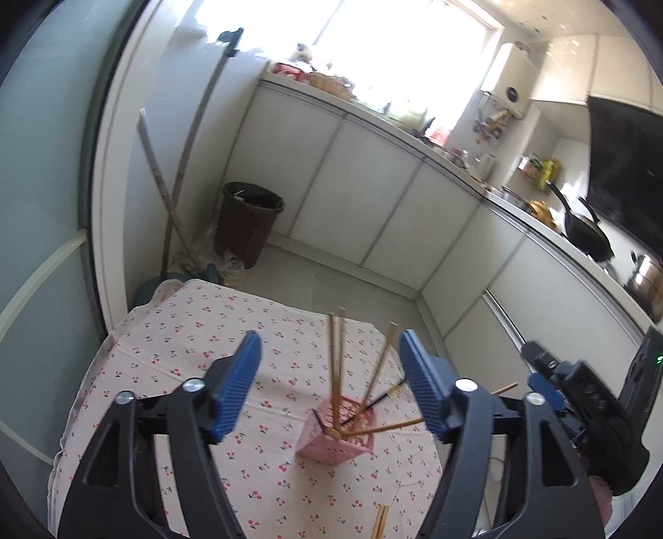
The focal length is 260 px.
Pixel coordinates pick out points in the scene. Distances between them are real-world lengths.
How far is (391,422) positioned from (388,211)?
95.9 cm

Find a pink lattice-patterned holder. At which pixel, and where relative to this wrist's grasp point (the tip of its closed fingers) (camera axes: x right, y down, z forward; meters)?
(332, 444), offset (0.002, 0.182, 0.137)

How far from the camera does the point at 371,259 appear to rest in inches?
52.04

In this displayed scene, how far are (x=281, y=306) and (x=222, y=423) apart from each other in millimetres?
499

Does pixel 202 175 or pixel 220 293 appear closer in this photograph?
pixel 220 293

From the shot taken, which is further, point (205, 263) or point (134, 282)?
point (205, 263)

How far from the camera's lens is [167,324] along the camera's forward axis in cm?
38.4

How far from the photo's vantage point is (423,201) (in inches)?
45.15

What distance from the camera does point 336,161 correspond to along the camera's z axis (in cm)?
104.6

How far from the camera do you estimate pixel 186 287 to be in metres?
0.48

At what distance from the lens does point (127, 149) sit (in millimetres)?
221

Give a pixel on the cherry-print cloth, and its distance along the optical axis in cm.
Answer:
(166, 353), 33.9 cm

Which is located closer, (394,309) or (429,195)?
(429,195)

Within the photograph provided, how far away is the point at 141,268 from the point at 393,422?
0.74 meters

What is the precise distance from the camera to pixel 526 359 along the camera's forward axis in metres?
0.16

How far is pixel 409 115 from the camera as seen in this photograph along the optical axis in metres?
1.29

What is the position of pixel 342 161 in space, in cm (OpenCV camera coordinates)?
(4.7, -47.7, 104.4)

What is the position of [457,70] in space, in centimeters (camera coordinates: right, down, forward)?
(89.4, -141.8, 121.9)

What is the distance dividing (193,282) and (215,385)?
49.8cm
